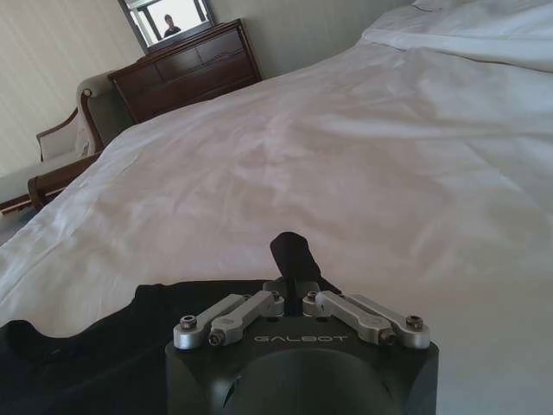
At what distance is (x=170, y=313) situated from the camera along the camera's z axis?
330mm

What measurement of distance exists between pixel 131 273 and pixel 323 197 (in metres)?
0.26

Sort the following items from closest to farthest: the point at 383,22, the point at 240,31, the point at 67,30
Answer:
1. the point at 383,22
2. the point at 240,31
3. the point at 67,30

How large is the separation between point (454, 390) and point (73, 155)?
11.349ft

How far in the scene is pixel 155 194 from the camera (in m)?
0.64

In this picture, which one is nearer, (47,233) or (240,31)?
(47,233)

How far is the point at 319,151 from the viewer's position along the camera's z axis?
0.53m

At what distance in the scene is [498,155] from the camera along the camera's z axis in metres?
0.38

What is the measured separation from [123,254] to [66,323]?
117 mm

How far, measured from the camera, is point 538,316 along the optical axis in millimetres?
224

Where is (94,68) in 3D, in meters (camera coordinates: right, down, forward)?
(-1.634, -1.293, 3.084)

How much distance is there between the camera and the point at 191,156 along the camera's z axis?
773 mm

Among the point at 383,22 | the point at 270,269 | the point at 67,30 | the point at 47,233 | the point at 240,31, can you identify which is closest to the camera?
the point at 270,269

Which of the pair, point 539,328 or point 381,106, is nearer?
point 539,328

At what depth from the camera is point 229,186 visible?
1.784ft

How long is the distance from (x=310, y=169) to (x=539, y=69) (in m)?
0.39

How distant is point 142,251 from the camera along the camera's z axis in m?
0.47

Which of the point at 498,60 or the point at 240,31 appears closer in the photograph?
the point at 498,60

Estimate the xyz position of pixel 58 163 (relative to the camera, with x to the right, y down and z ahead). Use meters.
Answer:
(-1.897, -0.404, 2.973)

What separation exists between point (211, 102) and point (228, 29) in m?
1.61

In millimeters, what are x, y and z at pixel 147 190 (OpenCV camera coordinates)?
(-250, -38, 674)

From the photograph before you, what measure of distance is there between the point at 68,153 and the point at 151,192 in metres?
3.06

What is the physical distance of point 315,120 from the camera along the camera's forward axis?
627 mm
